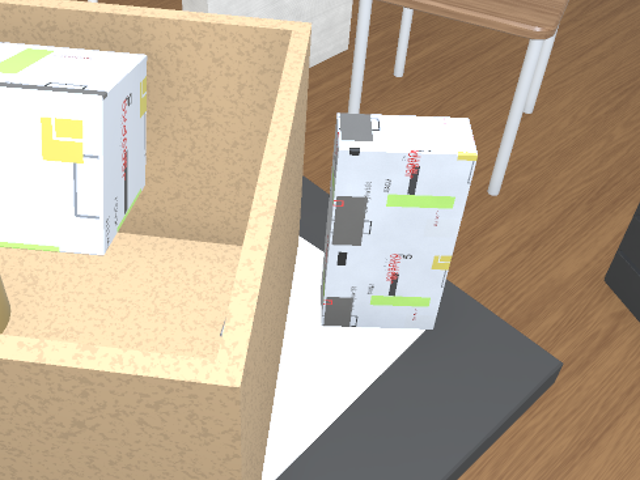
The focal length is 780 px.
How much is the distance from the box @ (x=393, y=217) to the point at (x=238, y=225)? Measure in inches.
6.7
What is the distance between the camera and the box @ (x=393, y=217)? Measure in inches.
21.4
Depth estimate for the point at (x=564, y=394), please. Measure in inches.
60.1
